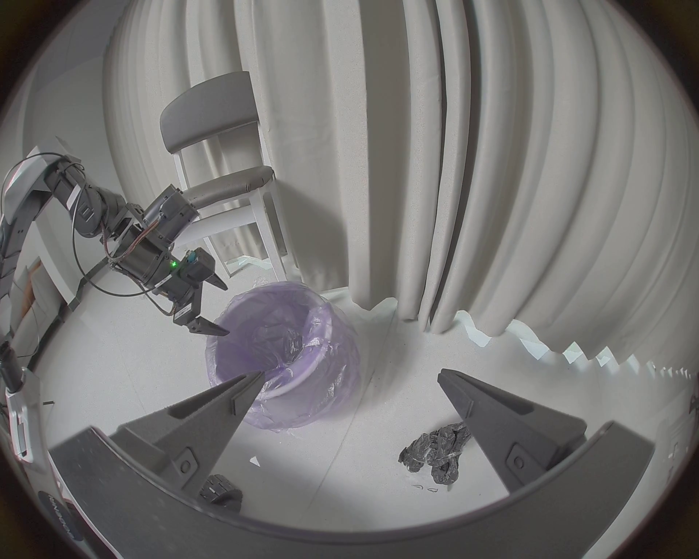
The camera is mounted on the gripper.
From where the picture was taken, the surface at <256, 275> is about 81.4 centimetres away.
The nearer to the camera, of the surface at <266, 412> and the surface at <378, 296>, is the surface at <266, 412>.
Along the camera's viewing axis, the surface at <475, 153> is 23.3 centimetres out.
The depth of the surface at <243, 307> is 34.6 centimetres.
